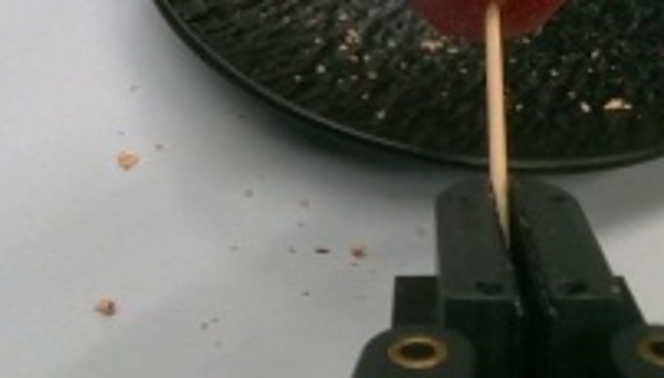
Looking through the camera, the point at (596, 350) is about 7.3cm away.
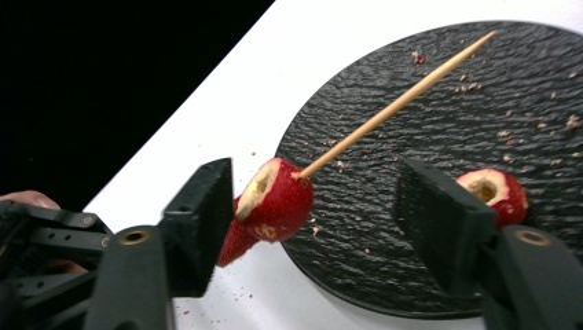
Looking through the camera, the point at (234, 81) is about 44.4cm away.
